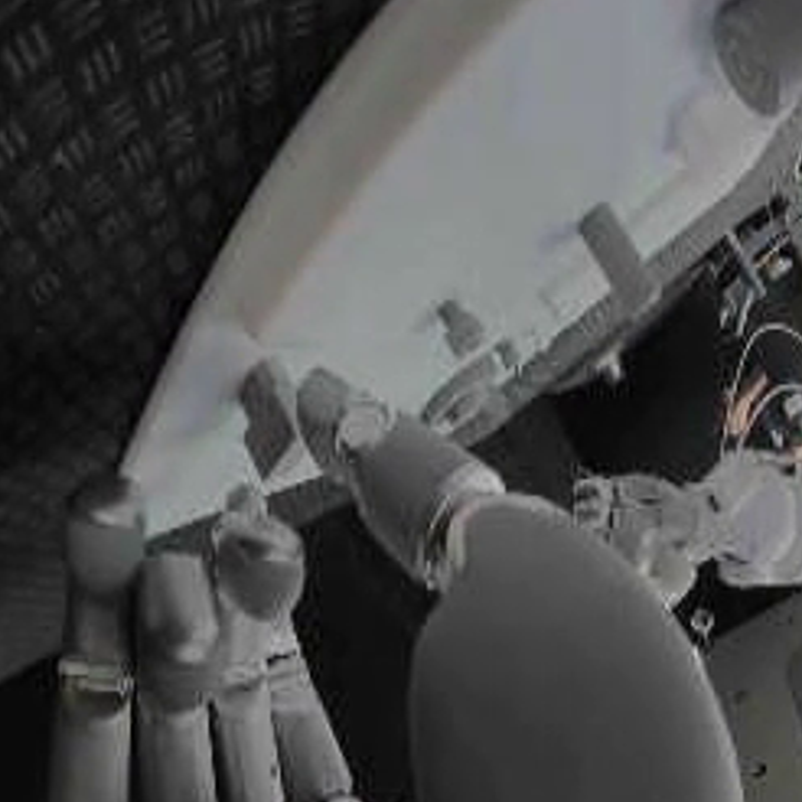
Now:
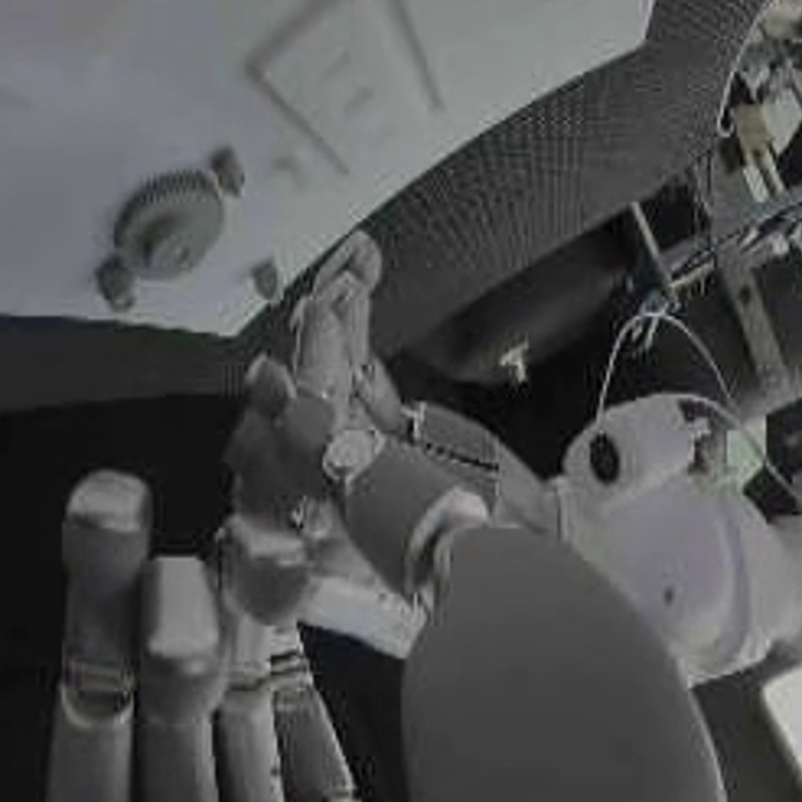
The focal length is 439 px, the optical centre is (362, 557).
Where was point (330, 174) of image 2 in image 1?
[550, 324]
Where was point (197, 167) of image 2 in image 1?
[487, 351]
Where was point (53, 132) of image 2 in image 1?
[433, 358]
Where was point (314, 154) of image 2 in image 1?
[547, 319]
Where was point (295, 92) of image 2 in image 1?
[559, 299]
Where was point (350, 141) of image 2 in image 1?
[570, 305]
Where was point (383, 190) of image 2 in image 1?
[572, 318]
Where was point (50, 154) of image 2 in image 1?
[423, 371]
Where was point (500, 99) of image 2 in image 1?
[658, 242]
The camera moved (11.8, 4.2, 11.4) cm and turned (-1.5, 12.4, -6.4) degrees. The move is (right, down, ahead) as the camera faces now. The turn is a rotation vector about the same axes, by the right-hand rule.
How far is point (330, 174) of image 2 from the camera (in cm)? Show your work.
Same point in image 1: (550, 324)
Lens distortion: too large to triangulate
Estimated depth ≈ 23.4 cm
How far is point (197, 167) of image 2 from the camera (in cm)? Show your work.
Same point in image 1: (487, 351)
Lens distortion: too large to triangulate
Estimated depth ≈ 17.8 cm
